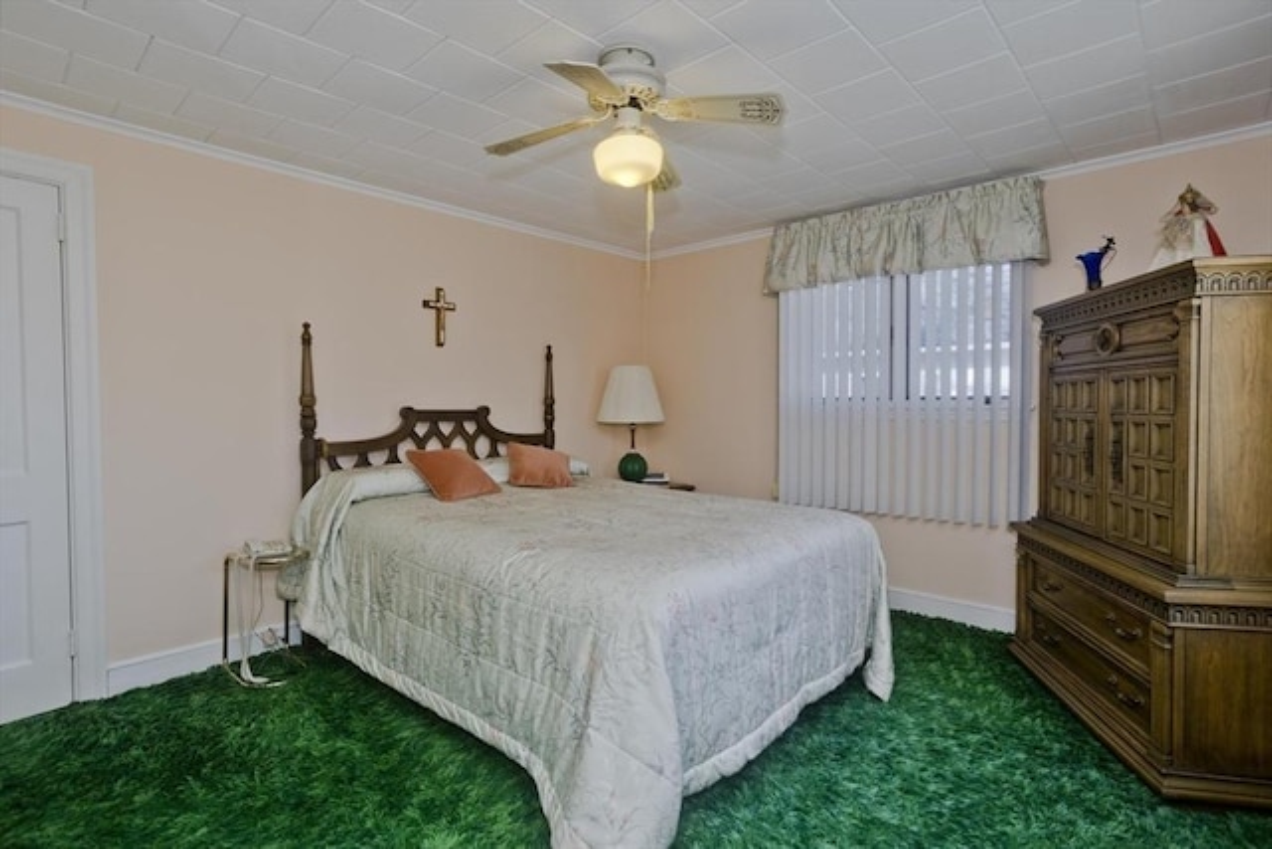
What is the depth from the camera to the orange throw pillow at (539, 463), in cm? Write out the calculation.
Edge pixels: (508, 464), (570, 468)
True span across the line of sight ≈ 36.6 cm
Apparent span = sqrt((570 - 508)^2 + (468 - 464)^2) = 62 px
Focal length ≈ 630 px
Depth = focal length * true span / apparent span = 630 * 36.6 / 62 = 371.9 cm
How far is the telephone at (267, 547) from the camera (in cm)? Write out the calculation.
Edge pixels: (241, 549), (292, 548)
True span across the line of sight ≈ 24.5 cm
Apparent span = sqrt((292 - 241)^2 + (549 - 548)^2) = 51 px
Depth = focal length * true span / apparent span = 630 * 24.5 / 51 = 302.6 cm
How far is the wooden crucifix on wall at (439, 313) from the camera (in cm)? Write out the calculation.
Edge pixels: (428, 297), (444, 347)
True span across the line of sight ≈ 32.5 cm
Apparent span = sqrt((444 - 428)^2 + (347 - 297)^2) = 52 px
Depth = focal length * true span / apparent span = 630 * 32.5 / 52 = 393.8 cm
